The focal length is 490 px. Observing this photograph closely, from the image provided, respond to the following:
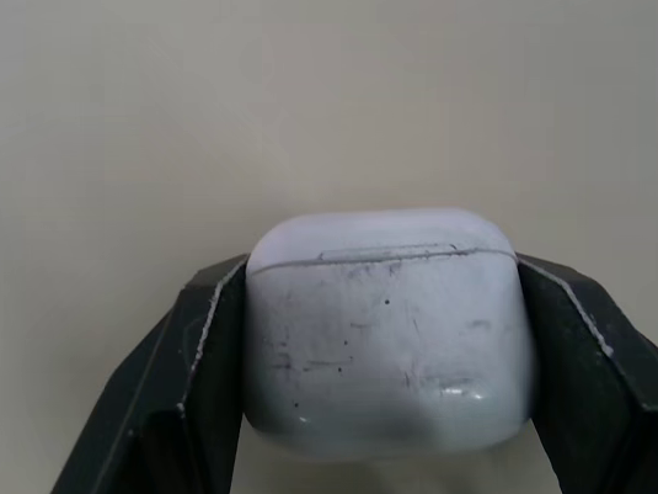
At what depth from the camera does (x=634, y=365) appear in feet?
0.197

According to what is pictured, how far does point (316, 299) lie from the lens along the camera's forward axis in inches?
2.99

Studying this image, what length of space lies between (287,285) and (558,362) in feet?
0.142

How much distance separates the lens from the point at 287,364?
75 mm

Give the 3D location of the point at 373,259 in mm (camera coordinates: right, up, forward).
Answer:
(7, -2, 77)

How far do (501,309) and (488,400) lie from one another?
14 millimetres

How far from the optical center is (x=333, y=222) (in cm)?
8.5

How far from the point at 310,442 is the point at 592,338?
0.144ft

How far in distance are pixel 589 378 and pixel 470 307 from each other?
0.019 m

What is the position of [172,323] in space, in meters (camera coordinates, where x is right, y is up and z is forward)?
(-0.022, -0.011, 0.068)

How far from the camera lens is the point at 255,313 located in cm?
7.9

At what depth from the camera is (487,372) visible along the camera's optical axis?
73mm

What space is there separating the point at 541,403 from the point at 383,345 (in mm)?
29

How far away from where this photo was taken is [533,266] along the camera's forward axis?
3.15 inches

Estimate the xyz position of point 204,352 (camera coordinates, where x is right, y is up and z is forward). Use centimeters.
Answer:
(-1.6, -1.4, 6.5)

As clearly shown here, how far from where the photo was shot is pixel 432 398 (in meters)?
0.072

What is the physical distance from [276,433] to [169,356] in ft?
0.075

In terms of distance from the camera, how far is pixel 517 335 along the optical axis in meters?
0.076
